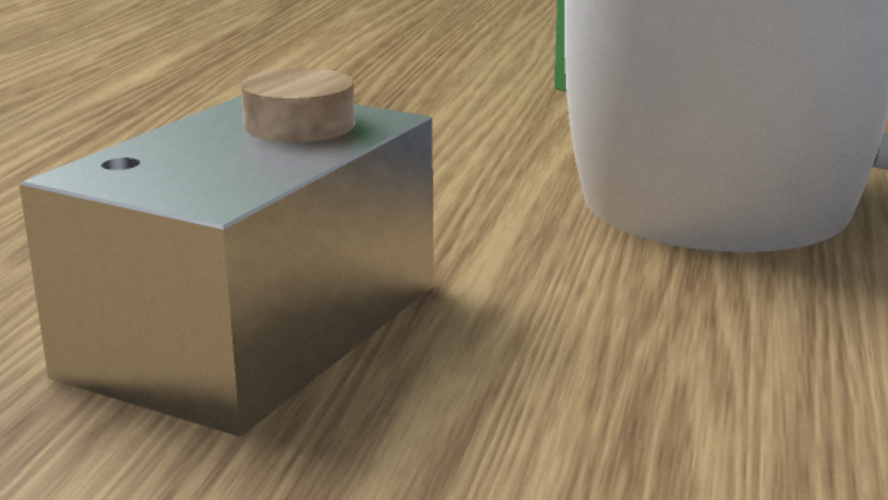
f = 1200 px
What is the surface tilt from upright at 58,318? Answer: Around 0°
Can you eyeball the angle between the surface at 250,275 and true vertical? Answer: Around 0°
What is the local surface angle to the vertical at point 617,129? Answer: Around 7°
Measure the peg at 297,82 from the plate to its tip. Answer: Around 9 mm
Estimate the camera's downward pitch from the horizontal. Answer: Around 23°
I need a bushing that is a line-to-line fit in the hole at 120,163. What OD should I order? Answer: Around 7 mm
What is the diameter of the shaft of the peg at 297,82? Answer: Around 23 mm
